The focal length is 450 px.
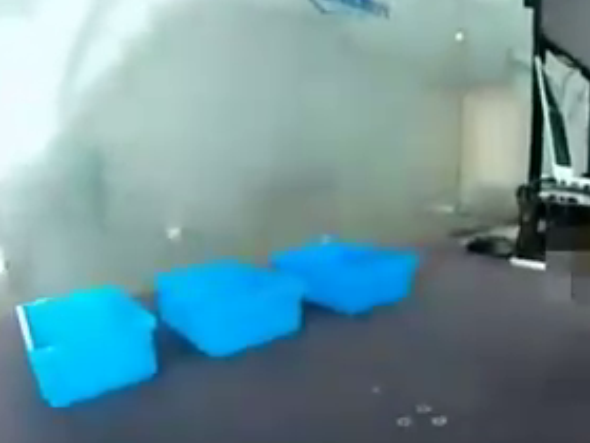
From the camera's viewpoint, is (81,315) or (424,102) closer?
(81,315)

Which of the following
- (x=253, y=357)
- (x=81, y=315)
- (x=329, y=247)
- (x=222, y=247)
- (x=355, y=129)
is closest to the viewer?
(x=253, y=357)

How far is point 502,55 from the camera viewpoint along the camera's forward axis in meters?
1.214

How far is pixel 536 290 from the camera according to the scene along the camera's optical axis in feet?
1.913

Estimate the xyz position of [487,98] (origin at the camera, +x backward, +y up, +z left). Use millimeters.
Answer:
(-1191, 379, -540)

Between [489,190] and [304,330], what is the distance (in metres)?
0.977

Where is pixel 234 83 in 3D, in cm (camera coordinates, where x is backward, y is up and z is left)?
(-74.1, 23.6, 11.2)

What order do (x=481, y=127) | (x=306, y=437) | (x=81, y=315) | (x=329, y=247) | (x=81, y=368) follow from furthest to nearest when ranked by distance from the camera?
(x=481, y=127) → (x=329, y=247) → (x=81, y=315) → (x=81, y=368) → (x=306, y=437)

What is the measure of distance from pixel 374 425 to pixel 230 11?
0.686 meters

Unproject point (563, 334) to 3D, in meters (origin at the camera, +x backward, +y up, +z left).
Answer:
(-0.411, -0.119, -0.290)

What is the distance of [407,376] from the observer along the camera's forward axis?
1.154 feet

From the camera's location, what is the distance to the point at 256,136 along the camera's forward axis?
0.782m

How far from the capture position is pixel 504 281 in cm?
64.2

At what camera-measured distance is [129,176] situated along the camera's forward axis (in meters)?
0.655

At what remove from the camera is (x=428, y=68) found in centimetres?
102.5

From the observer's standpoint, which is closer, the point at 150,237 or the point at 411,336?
the point at 411,336

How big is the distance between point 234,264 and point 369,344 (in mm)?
220

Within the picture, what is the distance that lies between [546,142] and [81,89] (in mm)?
842

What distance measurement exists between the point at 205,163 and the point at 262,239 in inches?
6.99

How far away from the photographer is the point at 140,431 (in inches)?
11.35

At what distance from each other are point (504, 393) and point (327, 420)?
0.473ft

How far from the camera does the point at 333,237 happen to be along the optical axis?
0.915 meters

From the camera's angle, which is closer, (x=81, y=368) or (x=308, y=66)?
(x=81, y=368)
